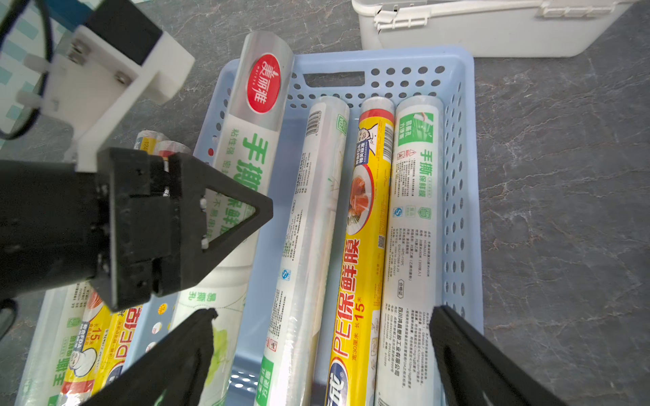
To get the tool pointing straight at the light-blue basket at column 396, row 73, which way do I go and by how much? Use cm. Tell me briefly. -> Go 7.5 centimeters right and 8.9 centimeters up.
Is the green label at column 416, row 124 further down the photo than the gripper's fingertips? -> No.
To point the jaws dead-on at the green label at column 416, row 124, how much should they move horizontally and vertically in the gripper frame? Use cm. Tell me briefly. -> Move 9.4 centimeters right and 4.7 centimeters up.
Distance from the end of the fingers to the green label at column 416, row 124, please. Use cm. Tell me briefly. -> Roughly 20.0 centimeters.
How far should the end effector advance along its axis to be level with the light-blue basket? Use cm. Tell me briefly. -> About 19.5 centimeters, forward only.
